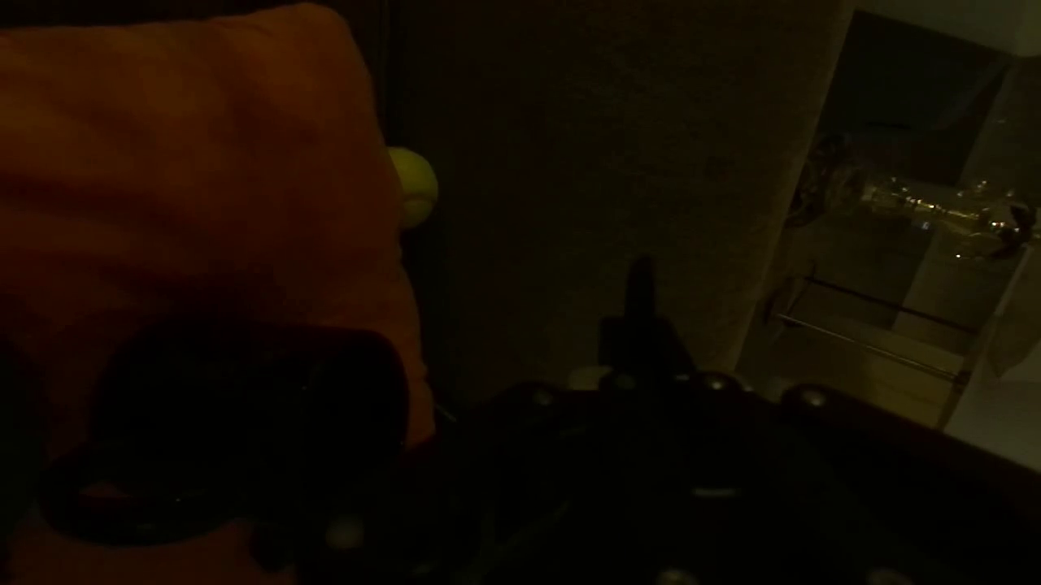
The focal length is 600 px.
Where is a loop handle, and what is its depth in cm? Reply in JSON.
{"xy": [65, 506], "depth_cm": 19.4}
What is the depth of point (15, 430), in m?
0.198
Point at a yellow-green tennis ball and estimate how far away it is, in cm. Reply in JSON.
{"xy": [417, 188], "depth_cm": 41.7}
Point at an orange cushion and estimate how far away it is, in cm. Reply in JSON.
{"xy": [204, 162], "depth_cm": 25.0}
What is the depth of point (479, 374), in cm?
50.6
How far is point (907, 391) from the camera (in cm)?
150.2
